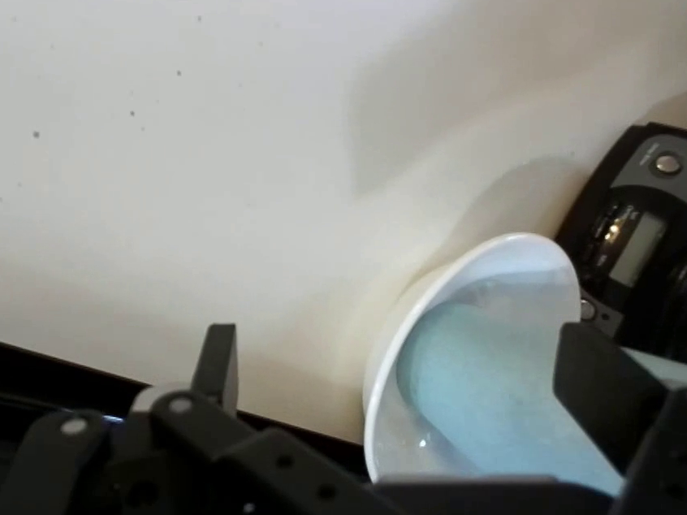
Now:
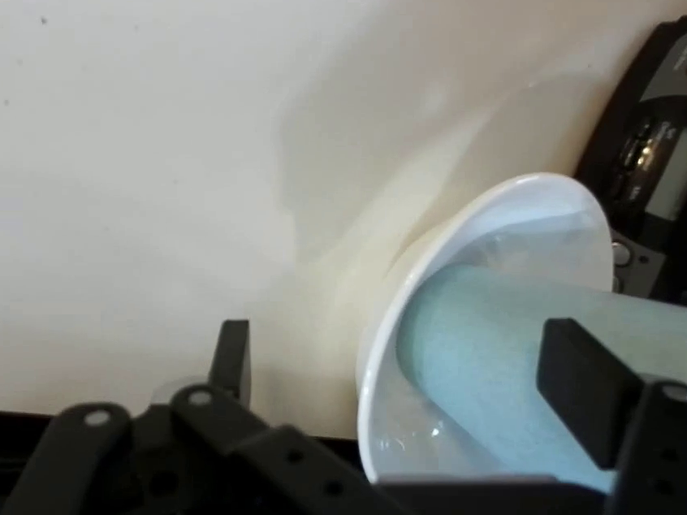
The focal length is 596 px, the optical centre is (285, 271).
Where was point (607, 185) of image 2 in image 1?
[580, 252]
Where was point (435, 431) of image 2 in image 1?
[422, 442]
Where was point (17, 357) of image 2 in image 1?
[109, 325]
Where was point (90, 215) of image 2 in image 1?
[182, 221]
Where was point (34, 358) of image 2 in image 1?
[121, 329]
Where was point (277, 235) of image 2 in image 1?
[315, 257]
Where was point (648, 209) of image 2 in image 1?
[611, 275]
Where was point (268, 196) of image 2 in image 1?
[313, 225]
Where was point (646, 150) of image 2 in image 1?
[613, 227]
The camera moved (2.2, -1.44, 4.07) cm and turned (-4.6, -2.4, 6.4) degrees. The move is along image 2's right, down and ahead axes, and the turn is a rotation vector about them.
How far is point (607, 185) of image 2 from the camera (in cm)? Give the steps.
Same point in image 1: (580, 252)
Lens distortion: small
Corrected for the turn = (580, 252) rotated by (4.6, 2.4, -6.4) degrees = (607, 168)
Parallax in y = 168 - 185 = -17 px
Pixels from centre = 168 - 271 = -103 px
Depth = (focal length * move down - pixels from centre * move ahead) / parallax = (596 * (-1.44) - (-103) * 4.07) / (-17) = (-858.24 - (-419.21)) / (-17) = -439.03 / (-17) = 25.8 cm
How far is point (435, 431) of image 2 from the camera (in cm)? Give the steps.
Same point in image 1: (422, 442)
Lens distortion: small
Corrected for the turn = (422, 442) rotated by (4.6, 2.4, -6.4) degrees = (461, 375)
Parallax in y = 375 - 431 = -56 px
Pixels from centre = 375 - 271 = 104 px
Depth = (focal length * move down - pixels from centre * move ahead) / parallax = (596 * (-1.44) - 104 * 4.07) / (-56) = (-858.24 - 423.28) / (-56) = -1281.52 / (-56) = 22.9 cm
